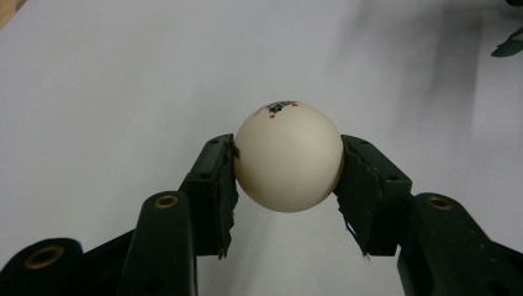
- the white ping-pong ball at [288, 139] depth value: 0.074 m
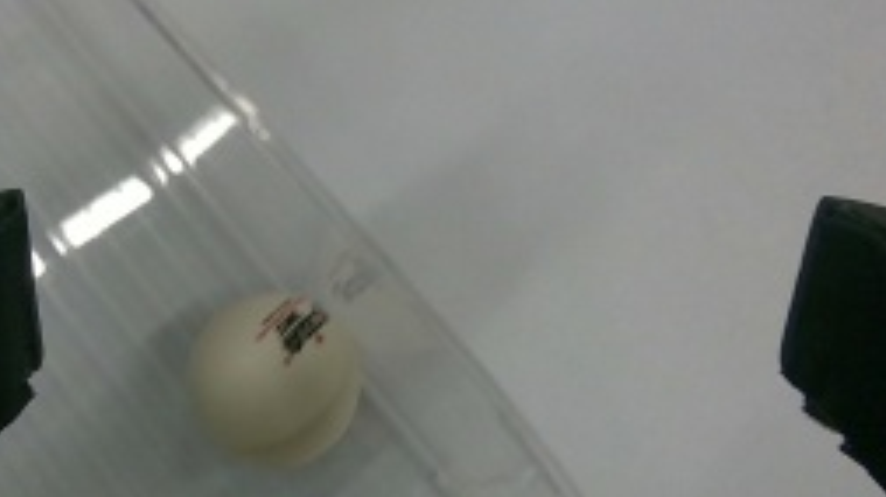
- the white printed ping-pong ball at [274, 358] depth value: 0.161 m
